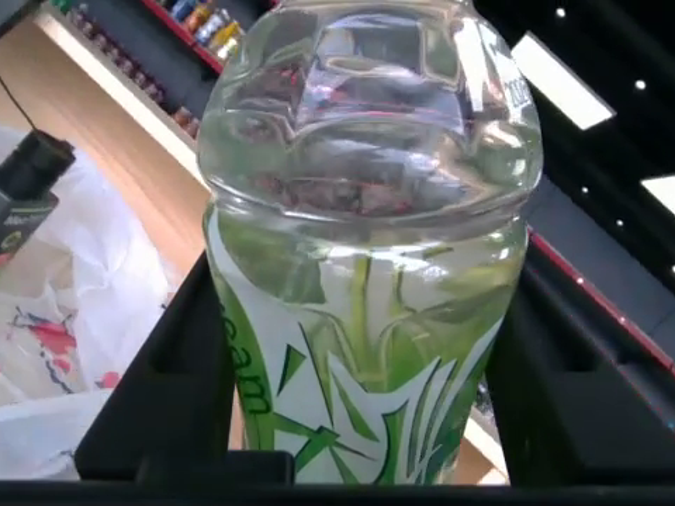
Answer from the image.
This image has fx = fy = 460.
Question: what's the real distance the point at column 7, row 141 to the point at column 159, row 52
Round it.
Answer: 183 cm.

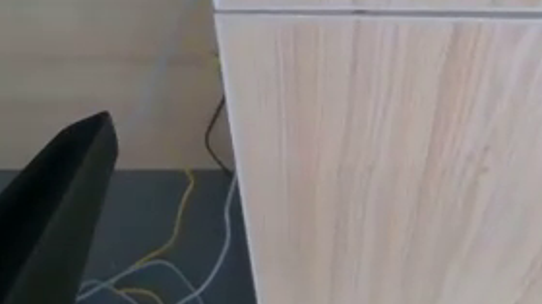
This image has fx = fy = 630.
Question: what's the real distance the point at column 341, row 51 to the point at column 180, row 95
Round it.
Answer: 84 cm.

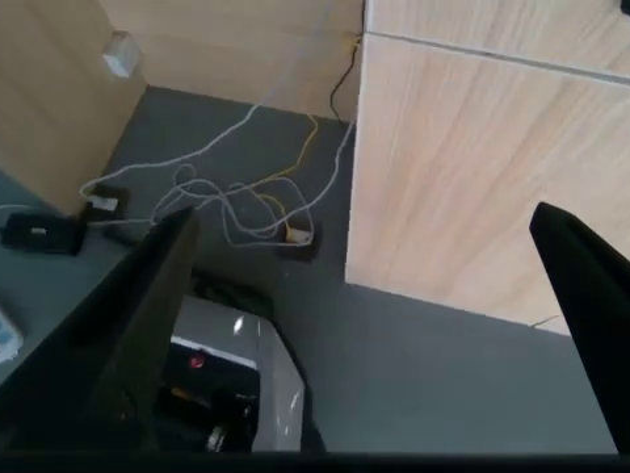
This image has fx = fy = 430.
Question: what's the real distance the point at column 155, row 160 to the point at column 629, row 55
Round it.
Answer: 124 cm.

